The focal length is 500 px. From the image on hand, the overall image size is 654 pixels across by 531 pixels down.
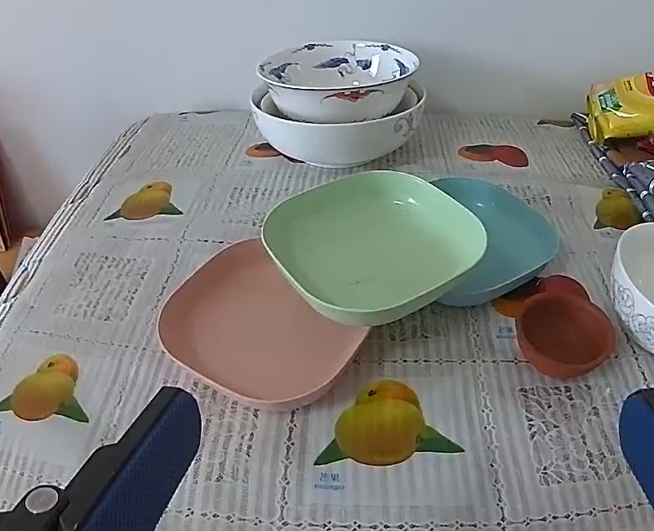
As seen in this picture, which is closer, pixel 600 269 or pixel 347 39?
pixel 600 269

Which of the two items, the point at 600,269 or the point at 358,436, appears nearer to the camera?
the point at 358,436

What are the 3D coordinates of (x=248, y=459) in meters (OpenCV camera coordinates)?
(-0.050, 0.115, 0.284)

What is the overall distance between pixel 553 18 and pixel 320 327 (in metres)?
0.519

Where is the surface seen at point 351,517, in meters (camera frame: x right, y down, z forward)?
(0.009, 0.138, 0.252)

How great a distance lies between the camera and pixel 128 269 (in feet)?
1.386

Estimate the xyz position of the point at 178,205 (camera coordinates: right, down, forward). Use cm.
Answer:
(-15.2, -5.9, 49.5)

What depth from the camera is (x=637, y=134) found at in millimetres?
514

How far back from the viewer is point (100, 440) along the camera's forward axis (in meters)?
0.293

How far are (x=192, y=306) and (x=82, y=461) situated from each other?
0.462 ft

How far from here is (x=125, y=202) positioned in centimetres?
50.4

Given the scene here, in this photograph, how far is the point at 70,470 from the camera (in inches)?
10.83

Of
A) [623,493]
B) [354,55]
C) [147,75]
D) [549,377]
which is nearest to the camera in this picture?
[623,493]

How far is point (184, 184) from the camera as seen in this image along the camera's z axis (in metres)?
0.523

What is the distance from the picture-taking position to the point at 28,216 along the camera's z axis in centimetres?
79.9

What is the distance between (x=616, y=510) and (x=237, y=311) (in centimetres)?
28.9

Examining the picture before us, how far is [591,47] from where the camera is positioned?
0.574 metres

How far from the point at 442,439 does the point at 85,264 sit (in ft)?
1.126

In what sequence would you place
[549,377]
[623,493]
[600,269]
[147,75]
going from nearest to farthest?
[623,493], [549,377], [600,269], [147,75]

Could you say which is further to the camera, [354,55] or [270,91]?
[354,55]

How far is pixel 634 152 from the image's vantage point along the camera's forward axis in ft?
1.741

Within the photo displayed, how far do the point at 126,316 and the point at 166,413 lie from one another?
0.310 m

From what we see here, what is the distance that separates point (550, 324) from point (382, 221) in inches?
6.00
